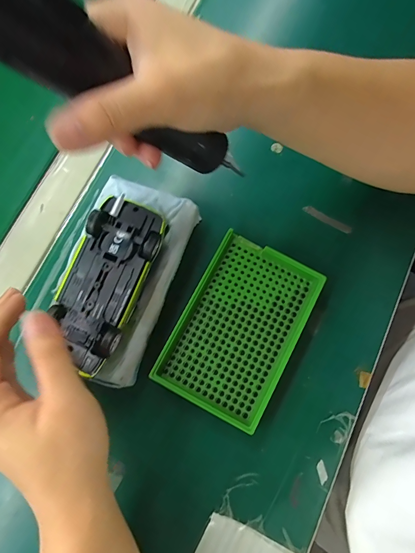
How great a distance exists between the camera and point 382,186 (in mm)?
274

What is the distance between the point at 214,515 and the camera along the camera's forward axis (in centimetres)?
26.1

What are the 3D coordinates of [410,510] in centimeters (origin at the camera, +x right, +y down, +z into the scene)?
(12.9, 14.8, 21.2)

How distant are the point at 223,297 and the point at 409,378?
17.1cm

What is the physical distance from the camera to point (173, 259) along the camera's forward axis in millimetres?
272

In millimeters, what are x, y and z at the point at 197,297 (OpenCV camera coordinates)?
(-8, 17, 281)

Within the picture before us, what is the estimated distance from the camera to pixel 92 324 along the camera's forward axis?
24.1cm

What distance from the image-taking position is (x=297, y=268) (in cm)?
27.9

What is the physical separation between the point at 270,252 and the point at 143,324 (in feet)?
0.390

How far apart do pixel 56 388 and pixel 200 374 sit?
4.61 inches

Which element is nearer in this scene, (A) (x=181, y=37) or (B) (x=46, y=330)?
(A) (x=181, y=37)

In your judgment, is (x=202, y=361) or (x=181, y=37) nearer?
(x=181, y=37)

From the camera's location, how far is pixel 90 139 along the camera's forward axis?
5.94 inches

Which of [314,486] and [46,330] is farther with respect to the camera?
[314,486]

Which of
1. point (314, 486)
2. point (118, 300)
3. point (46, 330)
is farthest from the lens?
point (314, 486)

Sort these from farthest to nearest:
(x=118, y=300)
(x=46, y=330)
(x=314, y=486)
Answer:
(x=314, y=486) → (x=118, y=300) → (x=46, y=330)

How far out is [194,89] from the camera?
156 mm

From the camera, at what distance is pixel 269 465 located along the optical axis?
0.268m

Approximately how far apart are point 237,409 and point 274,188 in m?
0.196

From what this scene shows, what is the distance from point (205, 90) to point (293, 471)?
27.7 centimetres

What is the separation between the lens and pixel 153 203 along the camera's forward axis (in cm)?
27.8

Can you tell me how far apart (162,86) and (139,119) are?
0.018m

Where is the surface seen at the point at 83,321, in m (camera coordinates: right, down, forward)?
(-0.089, 0.032, 0.241)
